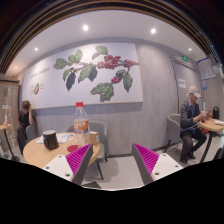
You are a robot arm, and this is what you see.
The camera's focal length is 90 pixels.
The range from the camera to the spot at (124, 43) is 1.30 m.
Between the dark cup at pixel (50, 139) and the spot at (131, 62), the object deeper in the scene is the spot at (131, 62).
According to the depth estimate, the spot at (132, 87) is 1.40 m from the camera.
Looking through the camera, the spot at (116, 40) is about 1.30 m away.
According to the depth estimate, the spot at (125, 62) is 1.35 m from the camera.
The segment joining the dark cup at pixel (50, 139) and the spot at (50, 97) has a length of 1.38 m.
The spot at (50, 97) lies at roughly 1.37 m from the camera.
